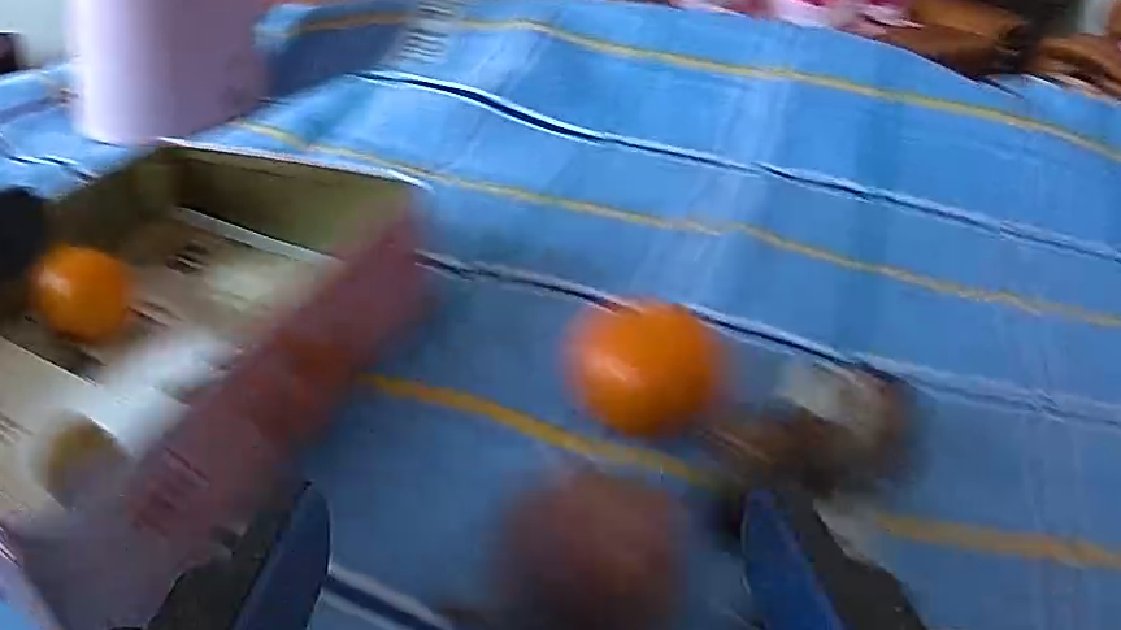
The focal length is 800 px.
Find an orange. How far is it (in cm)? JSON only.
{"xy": [641, 364], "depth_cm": 23.2}
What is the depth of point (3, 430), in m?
0.23
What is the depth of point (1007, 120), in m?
0.40
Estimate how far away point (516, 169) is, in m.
0.42
